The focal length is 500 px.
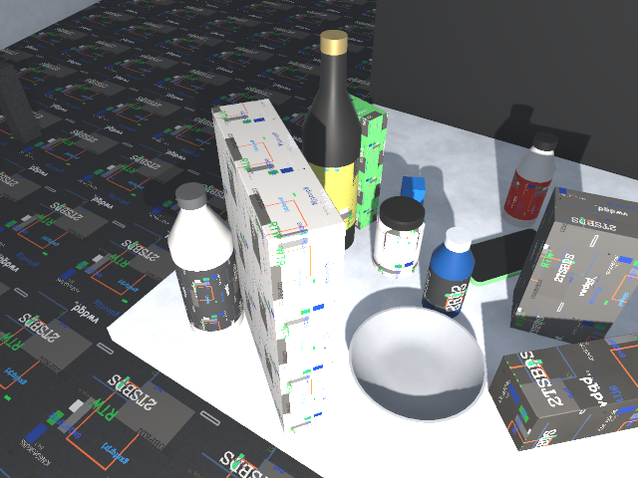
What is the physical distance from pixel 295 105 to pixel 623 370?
2160 millimetres

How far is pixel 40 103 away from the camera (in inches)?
97.37

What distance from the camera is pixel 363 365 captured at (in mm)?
574

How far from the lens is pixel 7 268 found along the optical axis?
64.26 inches

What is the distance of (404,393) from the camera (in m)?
0.56

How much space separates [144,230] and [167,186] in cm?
26.2

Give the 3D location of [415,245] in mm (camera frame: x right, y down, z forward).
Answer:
(125, 8, 653)

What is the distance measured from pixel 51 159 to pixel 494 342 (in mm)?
2052

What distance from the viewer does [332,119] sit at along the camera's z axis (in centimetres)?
59.6

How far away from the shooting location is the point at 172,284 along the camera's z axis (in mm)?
684

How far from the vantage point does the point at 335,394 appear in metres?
0.50

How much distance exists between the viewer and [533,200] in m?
0.74

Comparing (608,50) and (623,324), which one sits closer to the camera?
(623,324)

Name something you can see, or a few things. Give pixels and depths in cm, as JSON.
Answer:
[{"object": "bottle", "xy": [205, 265], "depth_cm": 53.3}, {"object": "box", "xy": [284, 260], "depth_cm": 35.5}, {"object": "bowl", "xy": [418, 364], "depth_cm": 58.6}]

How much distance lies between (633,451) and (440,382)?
20.1cm

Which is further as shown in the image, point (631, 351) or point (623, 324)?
point (623, 324)

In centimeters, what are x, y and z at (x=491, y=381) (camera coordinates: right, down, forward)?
(19.1, 15.8, 55.3)

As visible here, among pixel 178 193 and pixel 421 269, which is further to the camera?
pixel 421 269
